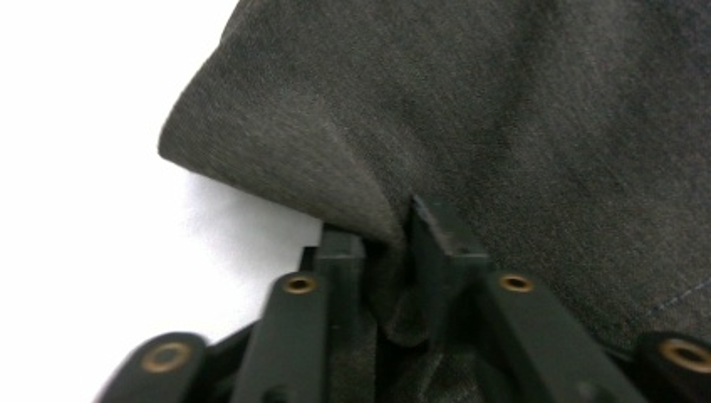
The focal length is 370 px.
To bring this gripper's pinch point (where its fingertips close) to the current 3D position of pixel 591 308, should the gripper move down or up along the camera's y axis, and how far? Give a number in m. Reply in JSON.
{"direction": "down", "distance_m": 0.028}

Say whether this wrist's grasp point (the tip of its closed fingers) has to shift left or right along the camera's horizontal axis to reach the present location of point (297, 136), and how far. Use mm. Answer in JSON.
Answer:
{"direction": "left", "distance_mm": 24}

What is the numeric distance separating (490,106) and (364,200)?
5.8 centimetres

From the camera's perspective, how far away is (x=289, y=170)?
0.090 m

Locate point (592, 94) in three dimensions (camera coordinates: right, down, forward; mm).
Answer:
(79, -36, 121)

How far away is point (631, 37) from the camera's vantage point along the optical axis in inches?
4.83

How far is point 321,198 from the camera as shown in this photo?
90mm

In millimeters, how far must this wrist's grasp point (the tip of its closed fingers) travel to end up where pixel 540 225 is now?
53

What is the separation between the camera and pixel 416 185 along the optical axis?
0.361 ft

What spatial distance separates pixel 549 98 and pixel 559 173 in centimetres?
2.5

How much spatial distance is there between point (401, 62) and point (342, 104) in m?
0.024

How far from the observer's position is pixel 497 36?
0.117 meters

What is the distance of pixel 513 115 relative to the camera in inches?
4.72

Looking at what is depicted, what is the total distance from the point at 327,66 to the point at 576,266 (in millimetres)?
102

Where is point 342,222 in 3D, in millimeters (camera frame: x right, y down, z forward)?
(-3, 5, 91)

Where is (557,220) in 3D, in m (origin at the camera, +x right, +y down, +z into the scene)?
(0.067, 0.006, 0.121)

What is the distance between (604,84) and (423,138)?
0.066 meters

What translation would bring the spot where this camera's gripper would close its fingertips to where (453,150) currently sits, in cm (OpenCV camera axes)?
(2.2, -2.4, 0.3)

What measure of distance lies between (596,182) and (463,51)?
0.206ft

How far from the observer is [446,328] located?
0.074 m

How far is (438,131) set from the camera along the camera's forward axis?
4.51 inches

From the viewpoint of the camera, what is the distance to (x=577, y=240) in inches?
4.74
